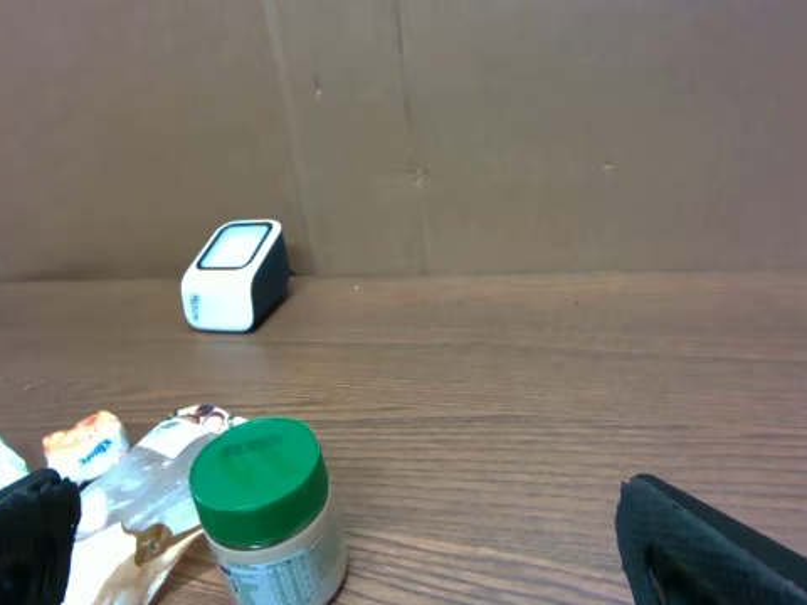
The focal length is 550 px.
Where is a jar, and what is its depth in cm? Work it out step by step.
Location: (259, 479)
Endpoints: (207, 532), (331, 501)
Apparent size = √((331 − 207)² + (532 − 501)²) = 128 px
Actual size ≈ 5.9 cm
Distance = focal length × actual size / apparent size = 550 × 5.9 / 128 = 25.4 cm
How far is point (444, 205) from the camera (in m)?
0.610
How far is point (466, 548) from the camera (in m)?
0.300
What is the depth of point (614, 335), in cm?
46.8
